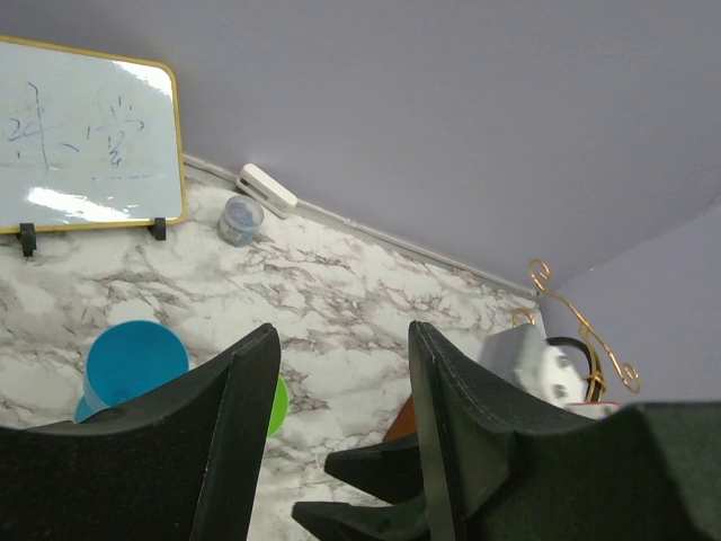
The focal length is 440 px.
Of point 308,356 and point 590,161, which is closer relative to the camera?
point 308,356

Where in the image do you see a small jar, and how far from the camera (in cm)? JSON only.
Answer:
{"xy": [240, 220], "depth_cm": 64.8}

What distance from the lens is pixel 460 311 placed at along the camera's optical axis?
2.925 ft

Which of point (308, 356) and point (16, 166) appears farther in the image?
point (308, 356)

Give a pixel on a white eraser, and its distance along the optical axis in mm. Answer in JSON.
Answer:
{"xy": [267, 188], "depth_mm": 724}

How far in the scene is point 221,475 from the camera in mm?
86

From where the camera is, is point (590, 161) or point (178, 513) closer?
point (178, 513)

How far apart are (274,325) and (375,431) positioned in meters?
0.22

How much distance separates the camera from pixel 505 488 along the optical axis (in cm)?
5.6

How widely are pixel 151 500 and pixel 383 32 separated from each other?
0.60m

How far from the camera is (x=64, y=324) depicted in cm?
50.6

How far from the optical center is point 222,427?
0.284ft

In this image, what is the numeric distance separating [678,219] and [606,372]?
1.103 ft

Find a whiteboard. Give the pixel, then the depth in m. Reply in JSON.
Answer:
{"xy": [85, 135], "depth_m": 0.535}

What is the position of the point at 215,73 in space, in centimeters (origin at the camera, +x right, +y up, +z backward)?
(-20.4, 27.7, -60.0)

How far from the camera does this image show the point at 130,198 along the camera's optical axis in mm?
574

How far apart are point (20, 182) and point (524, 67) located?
63.8cm

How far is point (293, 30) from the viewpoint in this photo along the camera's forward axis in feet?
1.80

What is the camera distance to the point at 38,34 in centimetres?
55.3

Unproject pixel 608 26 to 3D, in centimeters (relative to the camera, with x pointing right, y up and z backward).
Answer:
(30.4, 31.1, -54.4)
